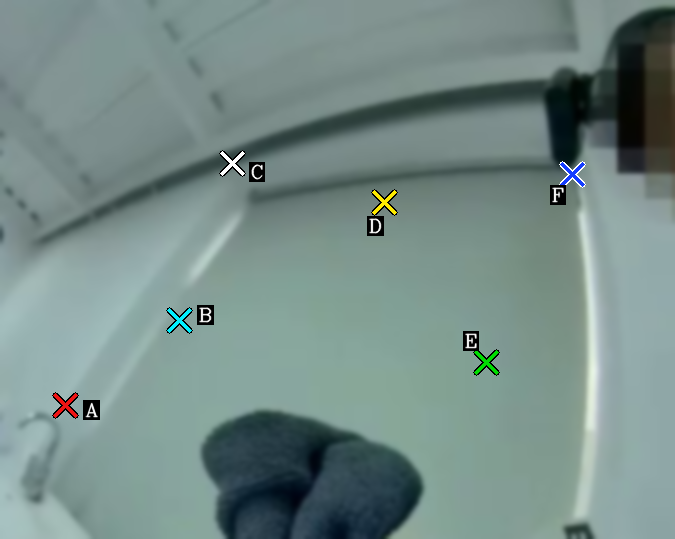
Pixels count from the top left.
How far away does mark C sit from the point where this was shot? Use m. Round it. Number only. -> 2.3
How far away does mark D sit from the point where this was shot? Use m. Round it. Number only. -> 1.7
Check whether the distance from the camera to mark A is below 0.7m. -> no
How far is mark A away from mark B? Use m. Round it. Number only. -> 0.6
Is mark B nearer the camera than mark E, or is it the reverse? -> mark E
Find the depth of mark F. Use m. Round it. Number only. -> 1.5
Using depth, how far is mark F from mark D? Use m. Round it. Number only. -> 0.8
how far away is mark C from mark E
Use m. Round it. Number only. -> 2.0
